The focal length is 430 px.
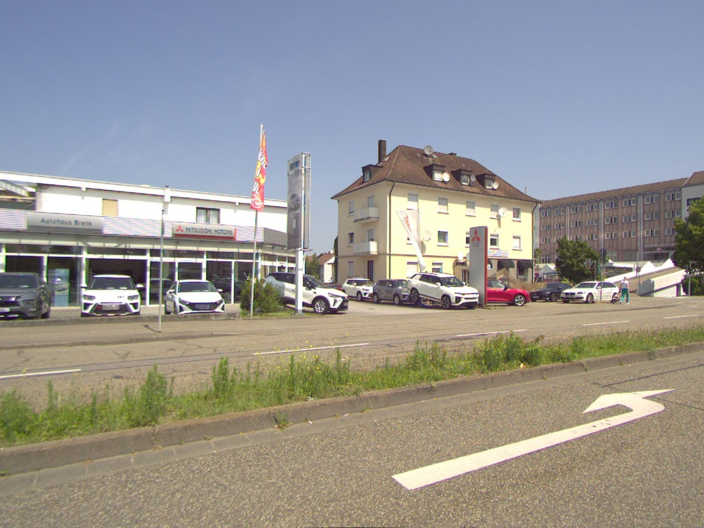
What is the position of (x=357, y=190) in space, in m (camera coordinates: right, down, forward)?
(0.50, -6.56, 40.34)

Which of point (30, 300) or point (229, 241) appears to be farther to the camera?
point (229, 241)

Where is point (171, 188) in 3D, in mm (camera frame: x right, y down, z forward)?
(-11461, -4633, 27717)

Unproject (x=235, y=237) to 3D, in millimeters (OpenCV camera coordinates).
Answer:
(-6627, -1441, 24761)

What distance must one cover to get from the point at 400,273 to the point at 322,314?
20613 millimetres

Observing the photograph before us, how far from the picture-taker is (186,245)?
2363 centimetres

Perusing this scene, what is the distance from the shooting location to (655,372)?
646 cm

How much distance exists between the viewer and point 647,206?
78.7 m

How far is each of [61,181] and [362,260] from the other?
75.5 feet

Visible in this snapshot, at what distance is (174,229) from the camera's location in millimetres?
23225

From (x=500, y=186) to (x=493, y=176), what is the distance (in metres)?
1.84

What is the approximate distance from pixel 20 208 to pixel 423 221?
28.2 meters

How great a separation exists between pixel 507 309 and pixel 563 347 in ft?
43.5

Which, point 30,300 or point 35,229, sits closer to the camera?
point 30,300

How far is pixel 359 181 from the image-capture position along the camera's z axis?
40845mm

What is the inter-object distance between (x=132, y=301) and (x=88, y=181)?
565 inches

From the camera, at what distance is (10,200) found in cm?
2406

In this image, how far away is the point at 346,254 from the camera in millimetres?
41863

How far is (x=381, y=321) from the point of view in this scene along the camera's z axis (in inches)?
590

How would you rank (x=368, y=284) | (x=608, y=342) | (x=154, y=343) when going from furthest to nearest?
(x=368, y=284)
(x=154, y=343)
(x=608, y=342)

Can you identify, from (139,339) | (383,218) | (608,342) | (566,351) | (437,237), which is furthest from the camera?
(437,237)

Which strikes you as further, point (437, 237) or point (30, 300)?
point (437, 237)

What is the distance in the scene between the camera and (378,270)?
37.0 metres
